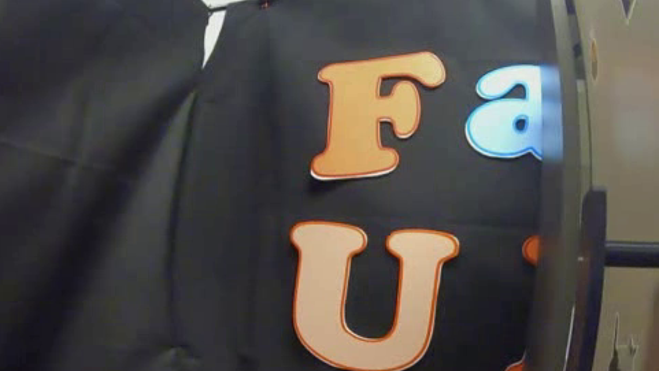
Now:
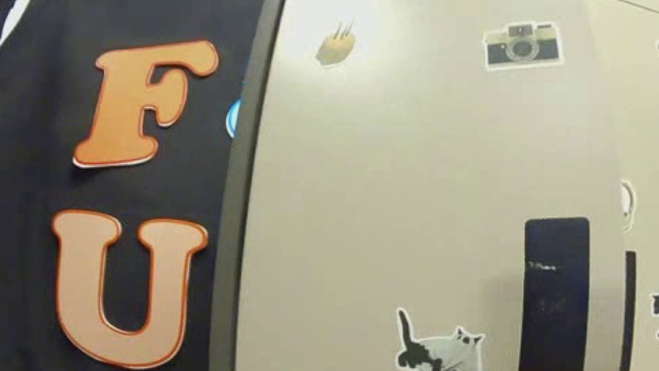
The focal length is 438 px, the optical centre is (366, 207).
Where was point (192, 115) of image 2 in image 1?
[429, 126]
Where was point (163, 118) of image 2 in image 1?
[401, 130]
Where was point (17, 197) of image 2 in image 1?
[246, 210]
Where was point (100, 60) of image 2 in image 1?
[323, 74]
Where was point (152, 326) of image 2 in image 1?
[398, 333]
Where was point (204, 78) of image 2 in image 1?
[435, 89]
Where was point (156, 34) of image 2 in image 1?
[374, 47]
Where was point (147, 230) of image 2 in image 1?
[395, 240]
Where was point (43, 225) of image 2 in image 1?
[278, 236]
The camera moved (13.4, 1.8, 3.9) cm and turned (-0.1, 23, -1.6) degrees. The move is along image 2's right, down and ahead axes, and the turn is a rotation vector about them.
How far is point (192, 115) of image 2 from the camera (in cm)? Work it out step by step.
In image 1: (429, 126)
Lens distortion: too large to triangulate
Depth ≈ 79.3 cm
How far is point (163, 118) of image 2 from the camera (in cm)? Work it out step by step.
In image 1: (401, 130)
Lens distortion: too large to triangulate
Depth ≈ 78.4 cm
